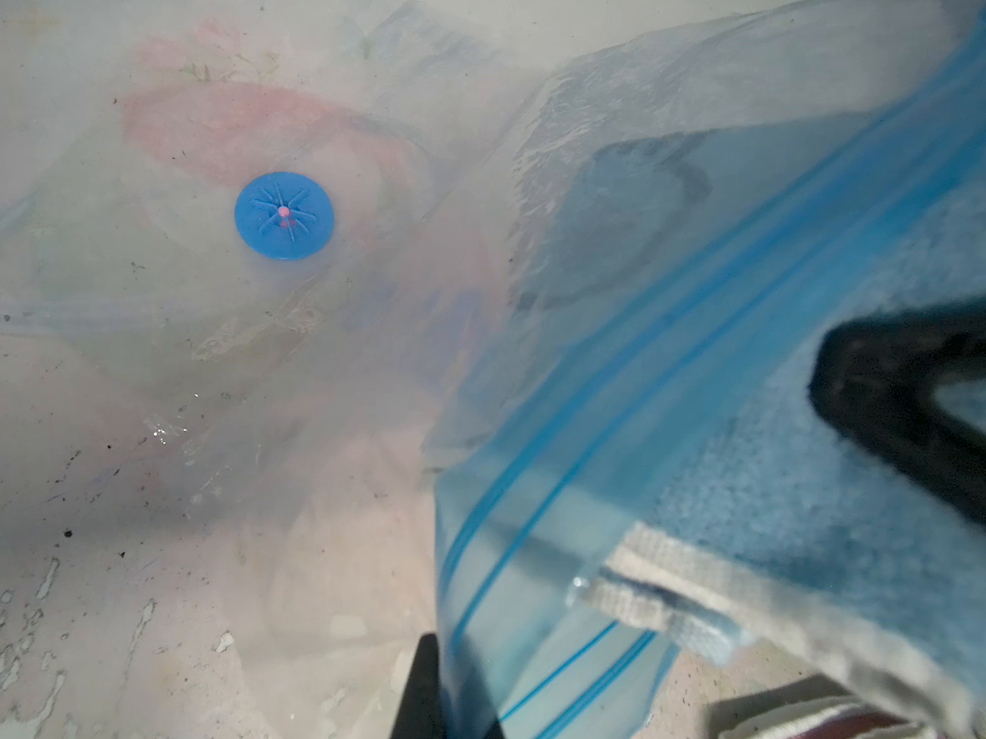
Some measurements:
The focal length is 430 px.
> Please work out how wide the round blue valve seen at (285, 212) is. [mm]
I'd put it at 55mm.
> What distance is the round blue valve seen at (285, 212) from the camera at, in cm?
25.1cm, roughly.
